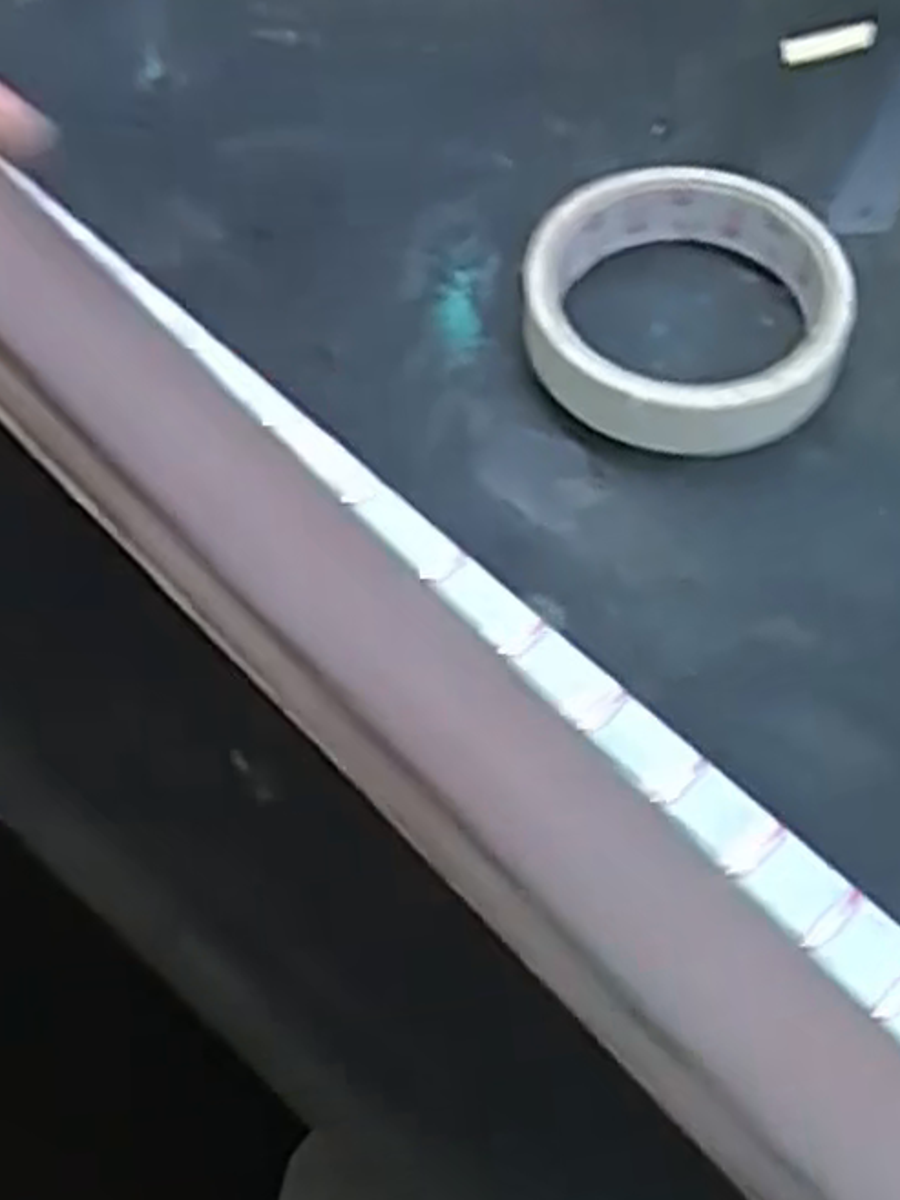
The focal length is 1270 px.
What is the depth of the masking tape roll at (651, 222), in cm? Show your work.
Edge pixels: (521, 312), (857, 312)
Physical span ≈ 9.5 cm
Apparent span = 857 - 521 = 336 px
Distance = focal length × physical span / apparent span = 1270 × 9.5 / 336 = 35.9 cm
